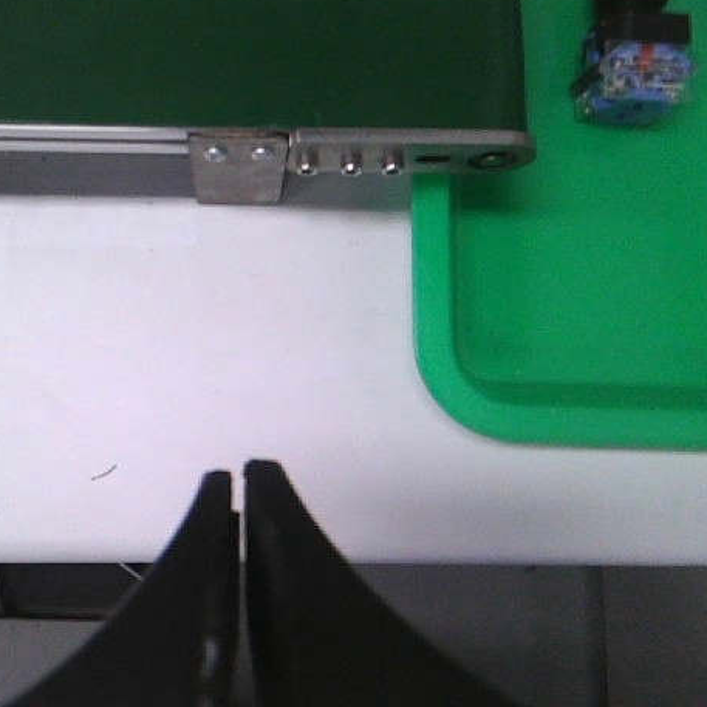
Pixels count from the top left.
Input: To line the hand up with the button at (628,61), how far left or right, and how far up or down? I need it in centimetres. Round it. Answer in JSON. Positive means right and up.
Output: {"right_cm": 15, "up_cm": 6}
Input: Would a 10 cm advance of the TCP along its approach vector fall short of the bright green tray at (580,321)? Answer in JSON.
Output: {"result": true}
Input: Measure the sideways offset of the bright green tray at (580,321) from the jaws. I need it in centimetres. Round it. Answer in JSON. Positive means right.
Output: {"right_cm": 13}
